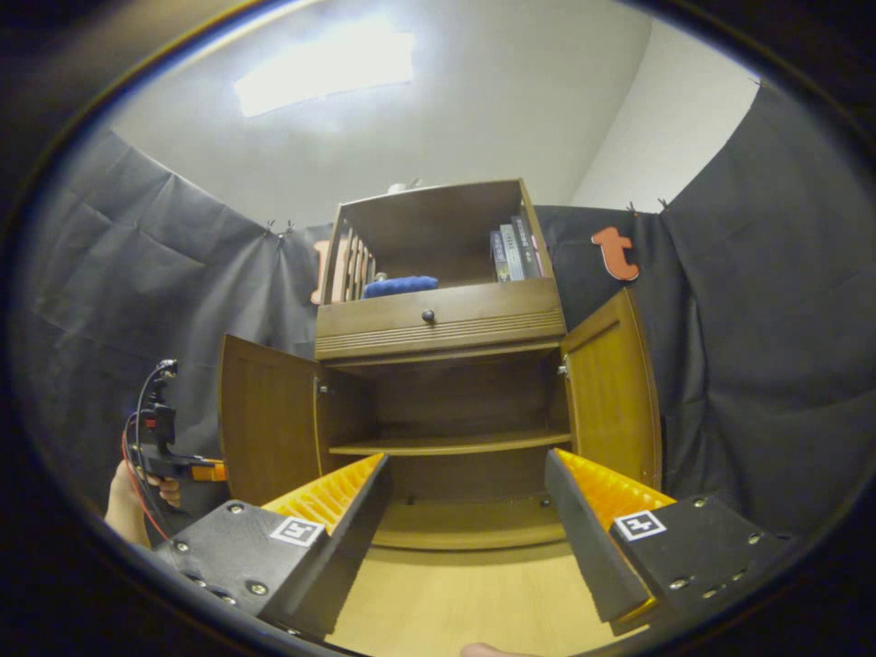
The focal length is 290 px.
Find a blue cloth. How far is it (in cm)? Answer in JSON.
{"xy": [400, 286], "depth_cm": 67.0}
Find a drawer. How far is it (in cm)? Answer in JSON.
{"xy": [437, 319], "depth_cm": 61.5}
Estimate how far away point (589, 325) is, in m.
0.441
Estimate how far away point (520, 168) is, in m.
2.223
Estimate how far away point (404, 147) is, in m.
1.894
